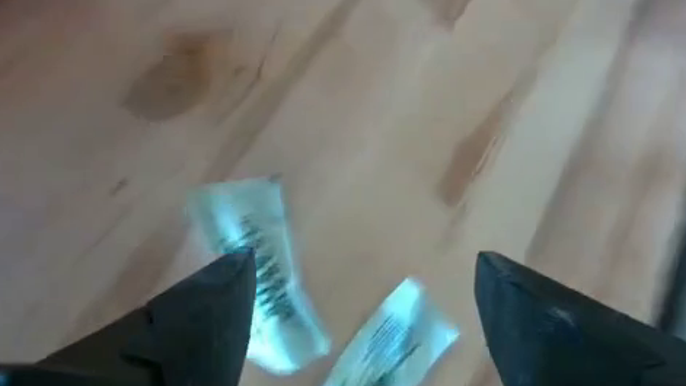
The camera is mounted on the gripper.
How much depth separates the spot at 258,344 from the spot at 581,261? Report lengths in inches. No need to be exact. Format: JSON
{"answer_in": 4}

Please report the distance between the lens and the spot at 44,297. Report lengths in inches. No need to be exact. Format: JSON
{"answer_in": 5}

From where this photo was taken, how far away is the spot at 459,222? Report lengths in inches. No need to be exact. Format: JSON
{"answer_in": 8}

